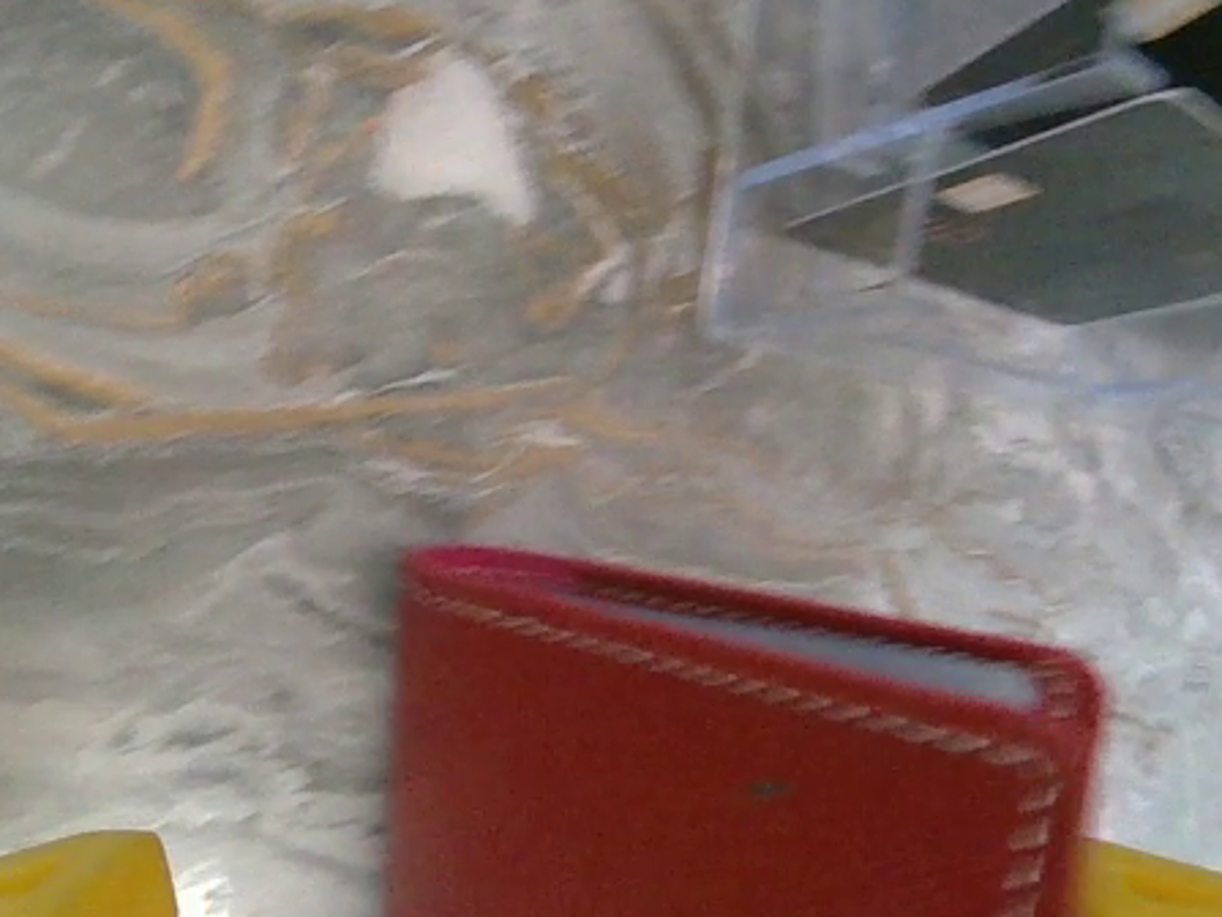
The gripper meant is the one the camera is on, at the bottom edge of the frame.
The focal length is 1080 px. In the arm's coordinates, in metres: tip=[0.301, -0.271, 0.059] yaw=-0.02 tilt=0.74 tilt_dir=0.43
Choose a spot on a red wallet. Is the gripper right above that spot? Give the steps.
Red wallet: pixel (732, 850)
Spot straight below the gripper: (348, 746)
Offset right in the image: about 0.014 m
Offset up in the image: about 0.001 m
Image right, in the arm's axes = (cos(yaw), sin(yaw)) = (cos(-0.02), sin(-0.02)) = (1.000, -0.020)
Image up, in the arm's axes = (-sin(yaw), cos(yaw)) = (0.020, 1.000)
Move = offset right * image right + offset up * image up = 0.014 * (1.000, -0.020) + 0.001 * (0.020, 1.000) = (0.014, 0.001) m
Target = tip + move = (0.301, -0.271) + (0.014, 0.001) = (0.315, -0.270) m
Distance to move = sqrt(0.014^2 + 0.001^2) = 0.014 m
Lined up (within 0.02 m)? 0.014 < 0.02, so yes
